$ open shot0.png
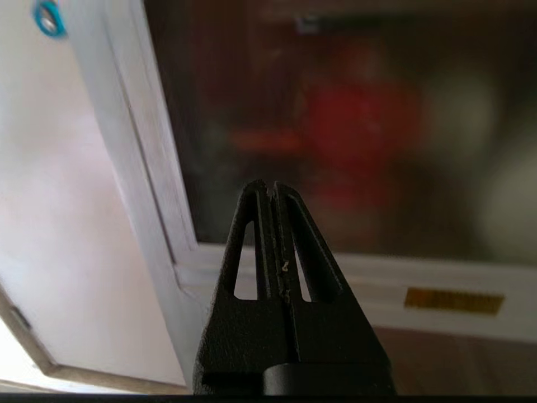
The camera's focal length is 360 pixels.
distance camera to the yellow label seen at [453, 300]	15.0 inches
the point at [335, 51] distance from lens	10.6 inches
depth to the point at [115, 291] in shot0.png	32.8 inches
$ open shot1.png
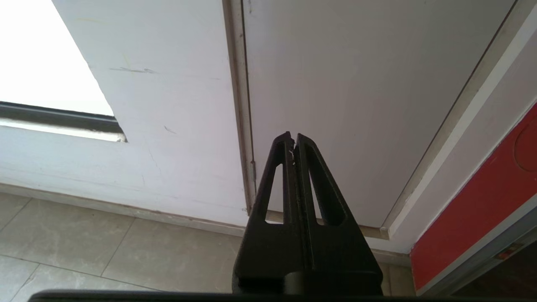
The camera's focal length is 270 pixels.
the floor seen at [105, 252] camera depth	46.3 inches
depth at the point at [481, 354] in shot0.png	16.5 inches
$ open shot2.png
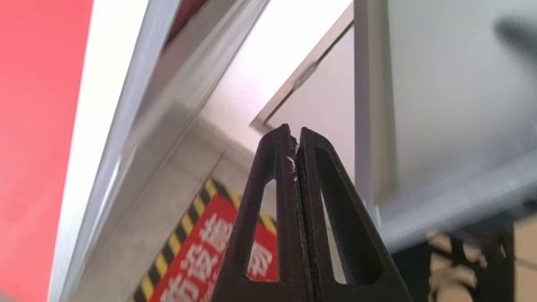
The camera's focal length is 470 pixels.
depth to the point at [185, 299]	52.6 inches
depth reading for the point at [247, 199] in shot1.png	41.1 inches
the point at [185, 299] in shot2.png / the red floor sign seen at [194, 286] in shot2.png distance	2.0 inches
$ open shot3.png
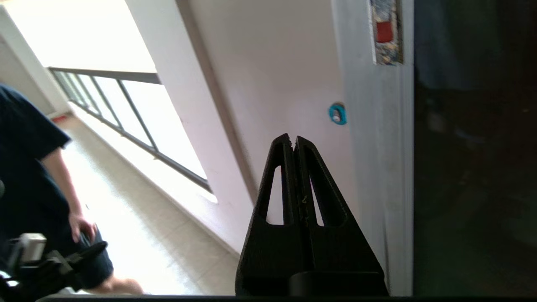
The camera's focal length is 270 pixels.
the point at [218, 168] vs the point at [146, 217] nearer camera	the point at [218, 168]
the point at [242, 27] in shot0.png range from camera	10.3 inches
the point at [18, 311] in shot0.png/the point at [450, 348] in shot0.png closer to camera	the point at [450, 348] in shot0.png
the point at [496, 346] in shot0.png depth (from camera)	16.1 inches
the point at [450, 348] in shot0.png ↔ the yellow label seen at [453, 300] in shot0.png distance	3.0 inches
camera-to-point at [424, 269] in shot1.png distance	35.4 inches
